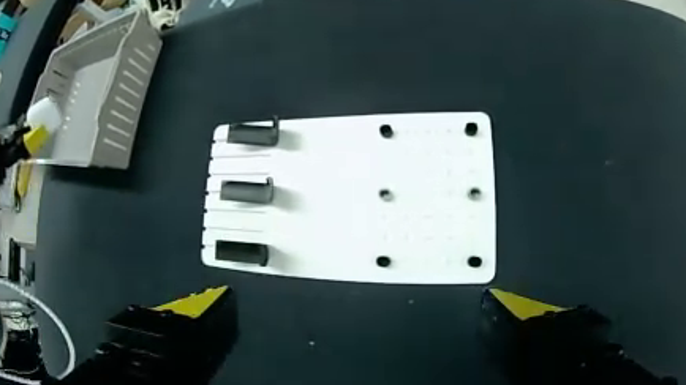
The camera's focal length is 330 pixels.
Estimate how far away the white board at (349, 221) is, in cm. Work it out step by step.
Actual size ≈ 15.7 cm
Opposite edges: (349, 117), (349, 280)
Apparent size = 280 - 117 = 163 px
Depth = focal length · actual size / apparent size = 330 · 15.7 / 163 = 31.8 cm
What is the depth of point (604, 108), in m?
0.28
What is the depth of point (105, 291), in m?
0.36
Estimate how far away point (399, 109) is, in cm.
32.9
